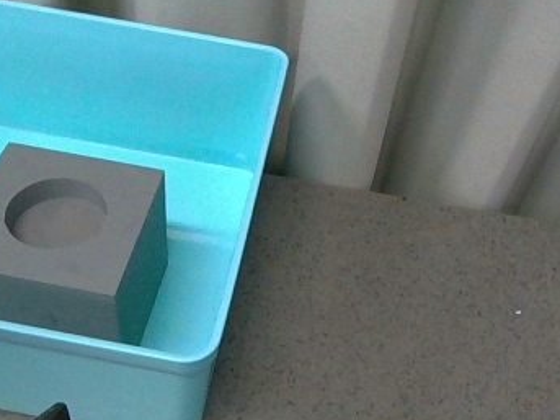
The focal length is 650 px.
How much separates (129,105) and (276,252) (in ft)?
0.482

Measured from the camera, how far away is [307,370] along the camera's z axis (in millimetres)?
373

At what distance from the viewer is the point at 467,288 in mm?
433

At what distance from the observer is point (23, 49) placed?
1.461 feet

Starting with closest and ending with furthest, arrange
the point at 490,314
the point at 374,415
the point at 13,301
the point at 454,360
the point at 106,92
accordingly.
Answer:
the point at 13,301, the point at 374,415, the point at 454,360, the point at 490,314, the point at 106,92

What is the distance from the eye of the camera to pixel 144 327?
37.3 cm

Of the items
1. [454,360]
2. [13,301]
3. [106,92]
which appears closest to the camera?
[13,301]

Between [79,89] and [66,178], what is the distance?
0.133m

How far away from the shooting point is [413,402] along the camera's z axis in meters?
0.365

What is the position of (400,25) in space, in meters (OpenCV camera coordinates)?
(0.073, -0.111, 0.405)

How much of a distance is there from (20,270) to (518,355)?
293 millimetres

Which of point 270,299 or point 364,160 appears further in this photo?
point 364,160

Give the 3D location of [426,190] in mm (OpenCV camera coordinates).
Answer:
(115, -15, 515)

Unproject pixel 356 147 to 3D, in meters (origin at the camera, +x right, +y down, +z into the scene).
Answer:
(0.055, -0.044, 0.472)

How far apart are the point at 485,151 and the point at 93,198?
0.900 ft

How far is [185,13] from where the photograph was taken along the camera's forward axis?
1.422 feet

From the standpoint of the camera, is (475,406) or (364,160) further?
(364,160)

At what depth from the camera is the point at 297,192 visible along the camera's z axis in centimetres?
48.2

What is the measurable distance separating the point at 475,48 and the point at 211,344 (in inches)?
11.18

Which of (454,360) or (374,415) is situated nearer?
(374,415)

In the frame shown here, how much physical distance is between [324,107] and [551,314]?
20.6cm

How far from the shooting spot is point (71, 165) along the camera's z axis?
1.163 ft

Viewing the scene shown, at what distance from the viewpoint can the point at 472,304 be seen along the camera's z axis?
0.423 meters
